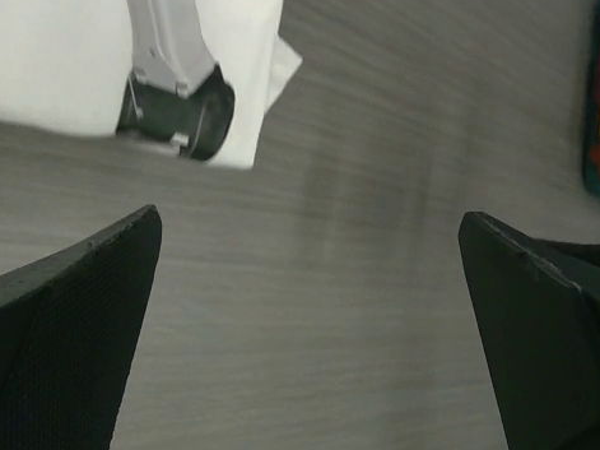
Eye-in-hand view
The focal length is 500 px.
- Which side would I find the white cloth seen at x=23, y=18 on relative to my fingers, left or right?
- left
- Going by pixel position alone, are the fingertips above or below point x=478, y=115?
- below
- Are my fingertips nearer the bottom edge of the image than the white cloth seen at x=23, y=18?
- yes
